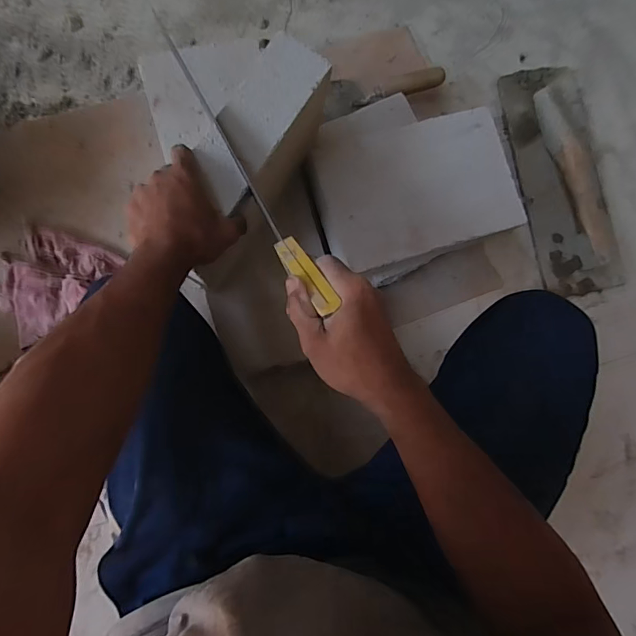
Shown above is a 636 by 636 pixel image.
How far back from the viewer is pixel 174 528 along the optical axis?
0.422 m

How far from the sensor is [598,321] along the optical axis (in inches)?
31.74

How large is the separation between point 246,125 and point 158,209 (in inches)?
5.74

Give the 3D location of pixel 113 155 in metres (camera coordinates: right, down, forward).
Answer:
(-0.348, -0.277, 0.732)

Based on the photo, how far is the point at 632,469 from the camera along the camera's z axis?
30.96 inches

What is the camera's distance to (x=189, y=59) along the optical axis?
0.678 metres

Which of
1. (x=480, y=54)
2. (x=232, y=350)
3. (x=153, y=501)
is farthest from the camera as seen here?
(x=480, y=54)

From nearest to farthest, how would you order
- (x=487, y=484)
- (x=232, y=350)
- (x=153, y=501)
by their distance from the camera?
(x=487, y=484)
(x=153, y=501)
(x=232, y=350)

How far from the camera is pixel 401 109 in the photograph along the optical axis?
0.714 meters

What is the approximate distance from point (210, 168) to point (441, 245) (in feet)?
1.131

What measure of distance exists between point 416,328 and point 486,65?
1.759ft

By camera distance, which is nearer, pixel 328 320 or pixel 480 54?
pixel 328 320

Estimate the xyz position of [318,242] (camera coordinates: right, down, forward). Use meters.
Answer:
(0.001, -0.123, 0.685)

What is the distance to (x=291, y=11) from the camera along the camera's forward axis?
78.4 cm

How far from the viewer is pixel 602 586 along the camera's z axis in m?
0.755

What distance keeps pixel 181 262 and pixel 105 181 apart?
0.434 metres

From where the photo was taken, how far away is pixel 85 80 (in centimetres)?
73.4

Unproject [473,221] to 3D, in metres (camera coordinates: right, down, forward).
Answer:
(0.236, -0.148, 0.636)

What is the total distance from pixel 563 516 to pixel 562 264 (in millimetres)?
479

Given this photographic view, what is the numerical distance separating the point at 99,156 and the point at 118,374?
56.3 centimetres

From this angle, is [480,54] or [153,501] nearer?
[153,501]

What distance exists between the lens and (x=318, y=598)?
0.294 metres

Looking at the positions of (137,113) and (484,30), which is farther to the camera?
(484,30)
